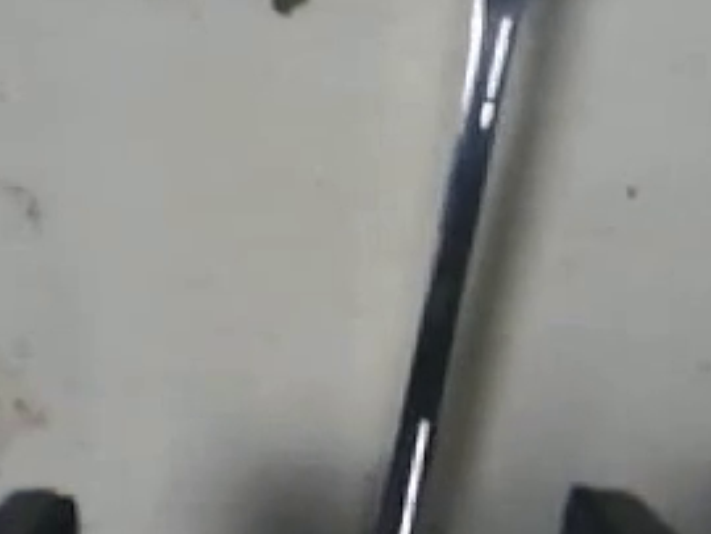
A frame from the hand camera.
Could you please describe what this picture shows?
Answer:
A shiny, slender metal object lies on a pale, slightly dirty surface, with the dark tips of a gripper visible at the bottom corners.
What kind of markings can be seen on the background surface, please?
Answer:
Dark specks and faint brownish smudges
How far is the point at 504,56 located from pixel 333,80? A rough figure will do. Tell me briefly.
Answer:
Close to 17 millimetres.
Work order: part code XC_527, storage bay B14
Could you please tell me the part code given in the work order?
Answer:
XC_527
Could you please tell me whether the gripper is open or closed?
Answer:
The gripper is open.
